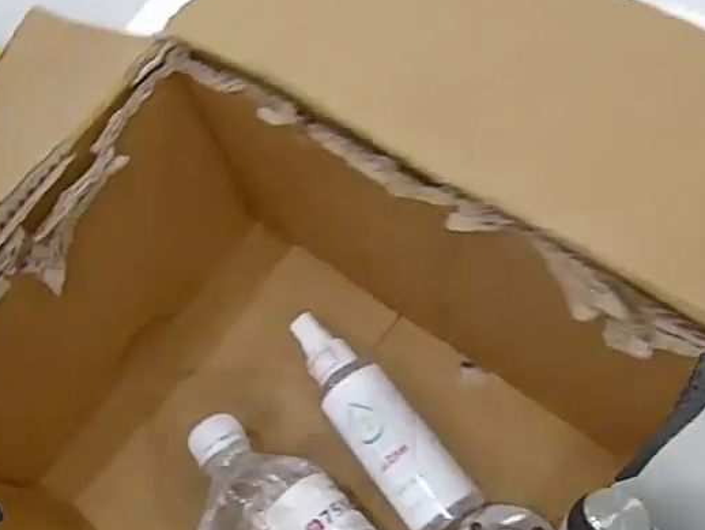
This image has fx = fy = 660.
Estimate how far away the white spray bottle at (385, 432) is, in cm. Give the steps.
Actual span ≈ 14.2 cm
Opposite edges: (298, 316), (454, 524)
Span in pixels = sqrt((454 - 298)^2 + (524 - 316)^2) = 260 px
Distance from the camera = focal length * actual span / span in pixels = 660 * 14.2 / 260 = 36.0 cm
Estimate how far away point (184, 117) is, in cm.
32.6
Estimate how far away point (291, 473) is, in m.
0.33
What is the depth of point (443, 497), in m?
0.32
